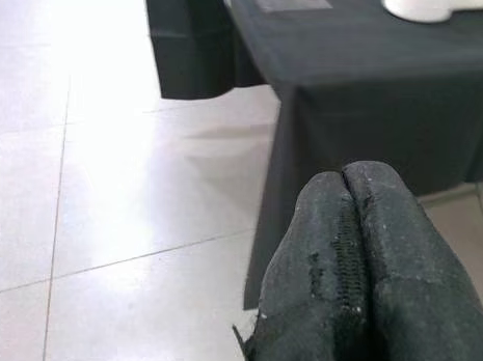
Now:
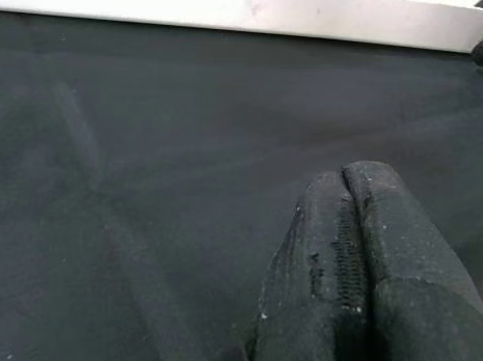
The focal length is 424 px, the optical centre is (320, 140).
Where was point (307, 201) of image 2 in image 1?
on the gripper
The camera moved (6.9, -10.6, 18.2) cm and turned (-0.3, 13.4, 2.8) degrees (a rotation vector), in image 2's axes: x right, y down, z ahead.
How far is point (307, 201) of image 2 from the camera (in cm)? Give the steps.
Same point in image 1: it moves with the camera, so can't triangulate
Depth ≈ 7.6 cm
